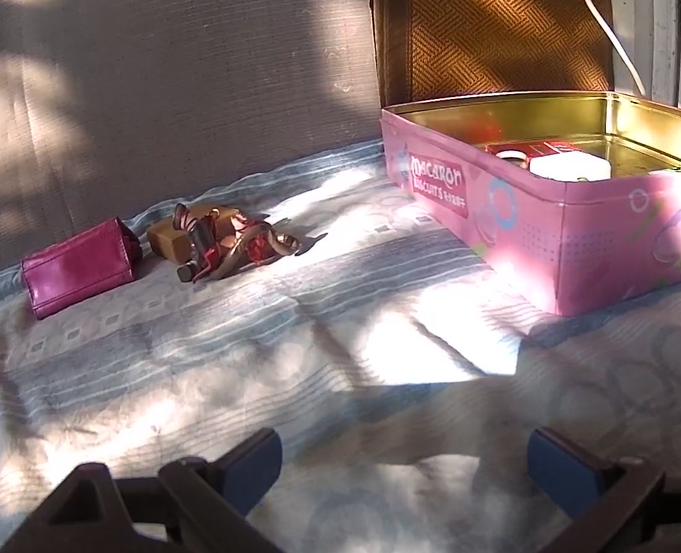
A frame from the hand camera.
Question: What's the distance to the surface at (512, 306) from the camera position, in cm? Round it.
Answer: About 22 centimetres.

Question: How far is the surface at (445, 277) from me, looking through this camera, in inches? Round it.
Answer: The surface at (445, 277) sits about 10 inches away.

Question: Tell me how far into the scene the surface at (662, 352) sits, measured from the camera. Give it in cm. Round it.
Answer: 17 centimetres, roughly.

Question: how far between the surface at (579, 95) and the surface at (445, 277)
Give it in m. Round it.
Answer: Just about 0.37 metres.

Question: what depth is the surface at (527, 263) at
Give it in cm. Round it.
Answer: The surface at (527, 263) sits about 22 centimetres away.

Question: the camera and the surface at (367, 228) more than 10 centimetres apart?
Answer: yes

